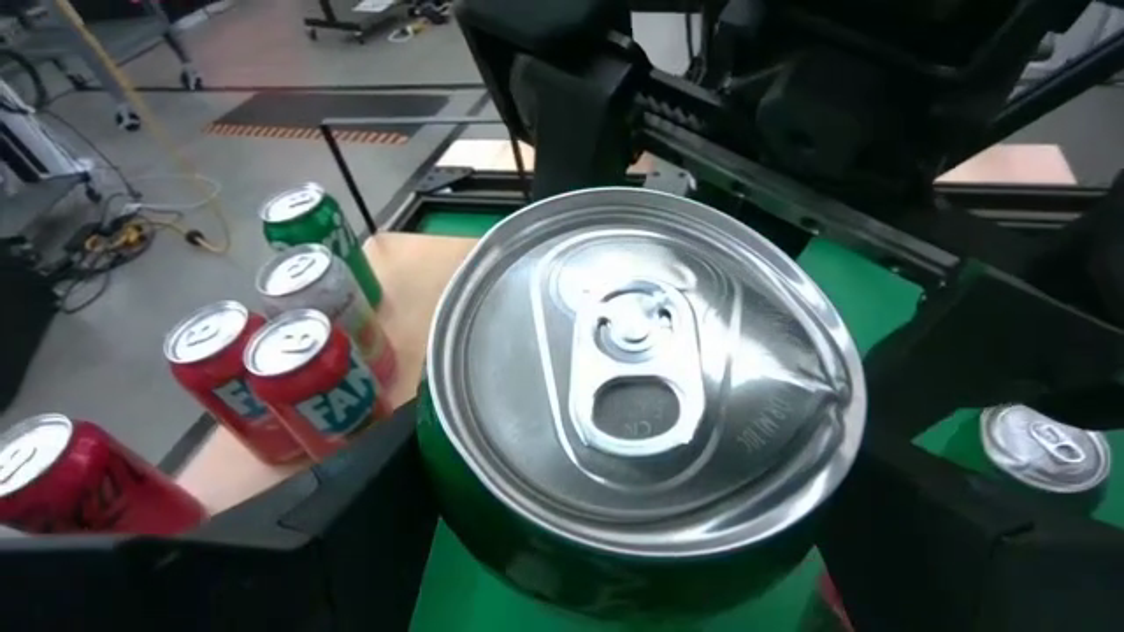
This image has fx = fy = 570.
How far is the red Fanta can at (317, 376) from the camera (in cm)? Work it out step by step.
True size: about 5.9 cm
Opposite edges: (272, 406), (357, 350)
Size in the image = sqrt((357 - 272)^2 + (406 - 350)^2) = 102 px
Depth = focal length * true size / size in the image = 570 * 5.9 / 102 = 33.0 cm
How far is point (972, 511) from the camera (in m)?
0.063
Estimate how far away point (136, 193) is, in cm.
275.6
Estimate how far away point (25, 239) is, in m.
2.480
